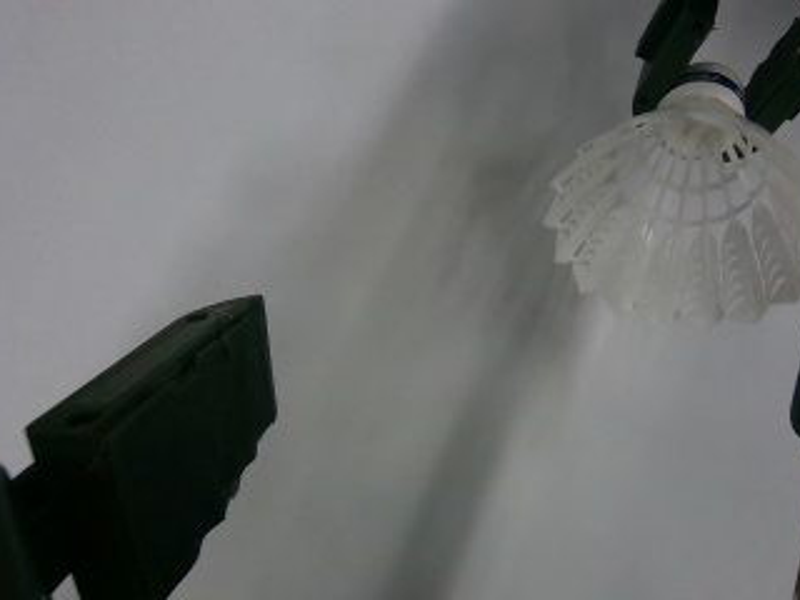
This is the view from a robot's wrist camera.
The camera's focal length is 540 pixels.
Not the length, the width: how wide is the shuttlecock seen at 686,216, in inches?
2.3 in
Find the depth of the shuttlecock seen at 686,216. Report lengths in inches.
5.9 in
